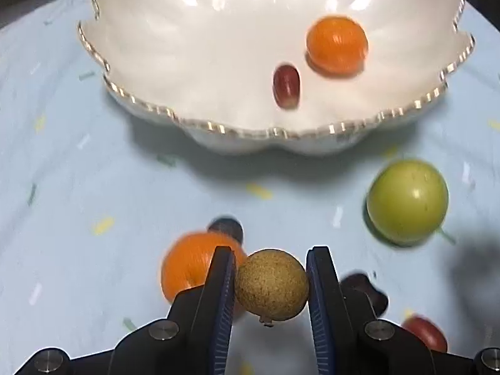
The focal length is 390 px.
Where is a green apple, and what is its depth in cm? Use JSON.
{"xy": [407, 202], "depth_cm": 19.5}
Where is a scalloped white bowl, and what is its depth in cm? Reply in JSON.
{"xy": [175, 10], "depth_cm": 31.5}
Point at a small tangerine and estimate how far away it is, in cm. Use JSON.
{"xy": [336, 45], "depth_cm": 26.5}
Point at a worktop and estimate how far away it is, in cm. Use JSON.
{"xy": [25, 211], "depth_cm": 22.1}
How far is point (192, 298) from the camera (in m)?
0.092
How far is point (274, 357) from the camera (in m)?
0.183
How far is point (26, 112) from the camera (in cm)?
26.9
